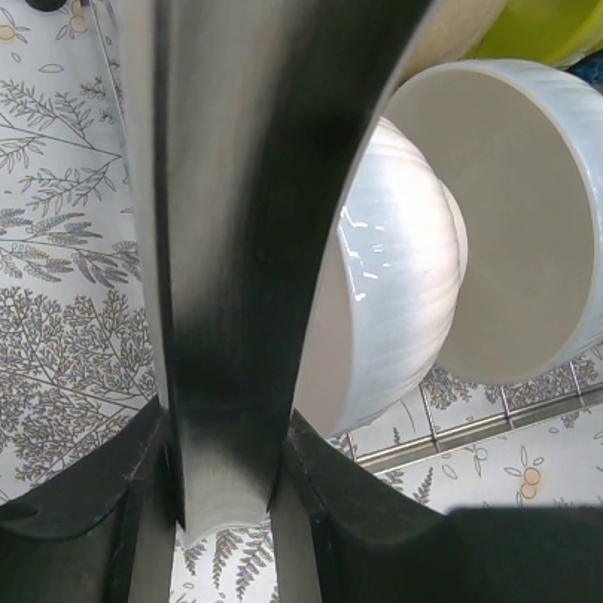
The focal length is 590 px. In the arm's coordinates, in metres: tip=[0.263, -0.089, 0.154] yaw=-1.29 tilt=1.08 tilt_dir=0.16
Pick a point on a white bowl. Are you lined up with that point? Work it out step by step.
White bowl: at (545, 167)
Spot straight below the gripper: (222, 406)
Gap right in the picture ≈ 0.095 m
Gap up in the picture ≈ 0.070 m
Picture right, in the arm's axes = (cos(yaw), sin(yaw)) = (cos(-1.29), sin(-1.29)) = (0.277, -0.961)
Picture up, in the arm's axes = (-sin(yaw), cos(yaw)) = (0.961, 0.277)
Move = gap right * picture right + gap up * picture up = 0.095 * (0.277, -0.961) + 0.070 * (0.961, 0.277) = (0.094, -0.072) m
New position = tip + move = (0.263, -0.089) + (0.094, -0.072) = (0.357, -0.161) m
Distance to move = sqrt(0.094^2 + (-0.072)^2) = 0.118 m
Lined up (within 0.02 m)? 0.118 >= 0.02, so no
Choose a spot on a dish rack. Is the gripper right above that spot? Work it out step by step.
Dish rack: at (436, 442)
Spot straight below the gripper: (222, 406)
Gap right in the picture ≈ 0.141 m
Gap up in the picture ≈ -0.008 m
Picture right, in the arm's axes = (cos(yaw), sin(yaw)) = (cos(-1.29), sin(-1.29)) = (0.277, -0.961)
Picture up, in the arm's axes = (-sin(yaw), cos(yaw)) = (0.961, 0.277)
Move = gap right * picture right + gap up * picture up = 0.141 * (0.277, -0.961) + (-0.008) * (0.961, 0.277) = (0.031, -0.138) m
New position = tip + move = (0.263, -0.089) + (0.031, -0.138) = (0.294, -0.227) m
Distance to move = sqrt(0.031^2 + (-0.138)^2) = 0.141 m
Lined up (within 0.02 m)? 0.141 >= 0.02, so no
